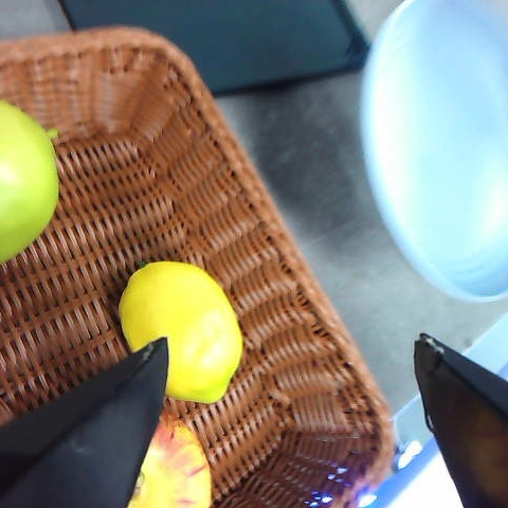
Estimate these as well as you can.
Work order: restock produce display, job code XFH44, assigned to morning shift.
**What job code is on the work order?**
XFH44

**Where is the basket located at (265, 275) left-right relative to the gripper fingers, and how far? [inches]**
Left 0.7in.

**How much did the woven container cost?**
I can't tell its price from the photo.

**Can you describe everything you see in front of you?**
A brown woven basket holds a green fruit, a yellow lemon-like fruit and a partly hidden red and yellow fruit. To the right is a pale blue, rounded container on a grey surface, and a dark flat object lies near the top. Two dark gripper fingers reach in from the lower edges of the view.

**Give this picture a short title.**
Gripper over a fruit basket

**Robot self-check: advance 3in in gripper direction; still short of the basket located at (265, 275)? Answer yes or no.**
Yes.

